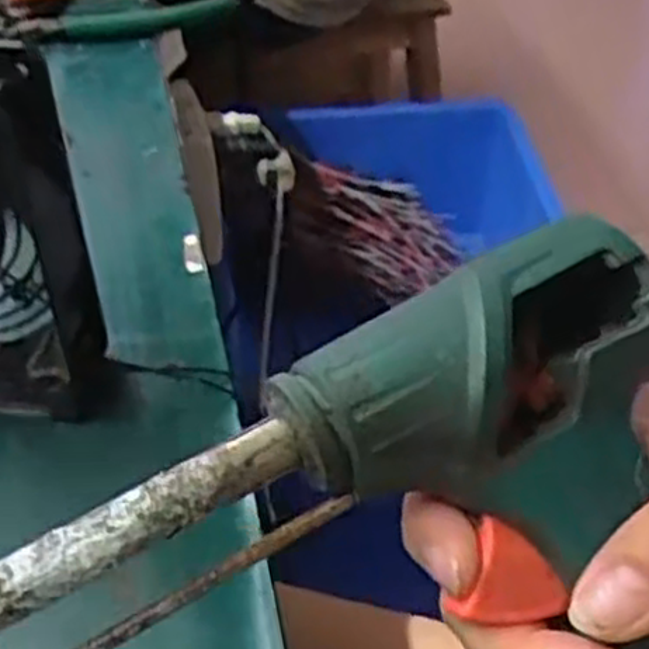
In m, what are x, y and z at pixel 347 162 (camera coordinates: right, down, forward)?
(0.027, -0.193, 1.259)

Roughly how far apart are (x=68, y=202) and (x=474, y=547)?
7.51 inches

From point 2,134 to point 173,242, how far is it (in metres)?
0.155

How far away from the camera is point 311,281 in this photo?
1139mm

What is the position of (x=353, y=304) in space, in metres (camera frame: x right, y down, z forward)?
(0.033, -0.021, 1.181)

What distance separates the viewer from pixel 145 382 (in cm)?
35.5

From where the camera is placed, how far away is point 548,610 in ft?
0.719

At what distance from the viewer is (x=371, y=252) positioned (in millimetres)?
1203

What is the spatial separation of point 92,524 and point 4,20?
1.600ft

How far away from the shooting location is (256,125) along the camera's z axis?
697 millimetres

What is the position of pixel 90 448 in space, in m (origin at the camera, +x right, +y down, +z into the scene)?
(-0.083, 0.044, 0.345)

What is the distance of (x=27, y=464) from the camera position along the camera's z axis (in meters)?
0.343

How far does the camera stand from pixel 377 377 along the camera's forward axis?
0.670 feet

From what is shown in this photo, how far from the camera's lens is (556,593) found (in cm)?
21.9

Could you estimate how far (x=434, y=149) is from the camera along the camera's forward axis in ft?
4.260

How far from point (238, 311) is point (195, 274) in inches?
18.17

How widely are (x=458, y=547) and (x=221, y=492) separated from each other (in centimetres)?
5.5
